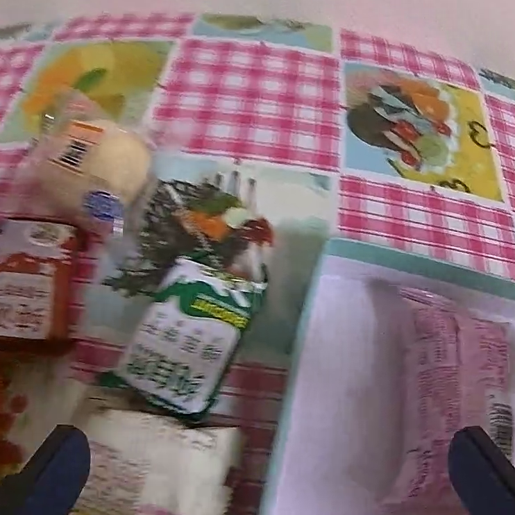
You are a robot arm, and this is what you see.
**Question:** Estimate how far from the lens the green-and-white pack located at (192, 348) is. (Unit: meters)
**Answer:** Roughly 0.170 meters.

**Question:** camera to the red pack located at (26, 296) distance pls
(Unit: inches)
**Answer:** Around 6.6 inches.

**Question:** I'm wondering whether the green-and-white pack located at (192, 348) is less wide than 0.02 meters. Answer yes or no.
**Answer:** no

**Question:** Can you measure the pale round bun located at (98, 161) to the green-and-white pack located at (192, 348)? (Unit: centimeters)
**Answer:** About 10.0 centimeters.

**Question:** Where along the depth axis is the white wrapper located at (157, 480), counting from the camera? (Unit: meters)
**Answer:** Estimated at 0.151 meters.

